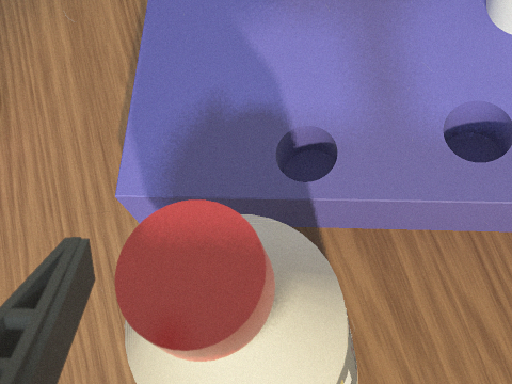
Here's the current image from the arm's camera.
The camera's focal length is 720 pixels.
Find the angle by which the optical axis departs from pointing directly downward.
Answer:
24 deg
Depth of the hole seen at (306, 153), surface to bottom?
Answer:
1in
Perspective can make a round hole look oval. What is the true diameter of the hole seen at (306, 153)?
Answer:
1in
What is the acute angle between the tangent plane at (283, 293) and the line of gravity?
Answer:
27 deg
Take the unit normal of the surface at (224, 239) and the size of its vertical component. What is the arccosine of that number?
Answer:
0 deg
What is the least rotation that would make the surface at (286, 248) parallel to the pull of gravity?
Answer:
27 deg
